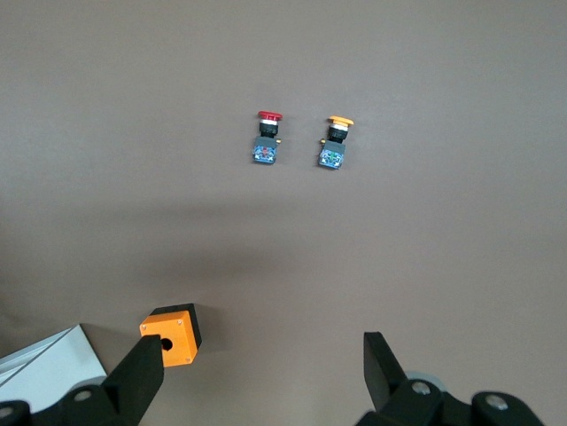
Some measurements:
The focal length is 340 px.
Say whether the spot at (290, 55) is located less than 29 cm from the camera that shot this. no
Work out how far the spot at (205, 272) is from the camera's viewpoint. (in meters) Close to 0.590 m.
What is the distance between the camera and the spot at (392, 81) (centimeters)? Depth: 53.5 cm.
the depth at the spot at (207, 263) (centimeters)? It's roughly 58.8 cm from the lens.
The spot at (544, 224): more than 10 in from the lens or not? yes
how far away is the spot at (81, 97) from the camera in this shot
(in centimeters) About 54.6 cm from the camera.
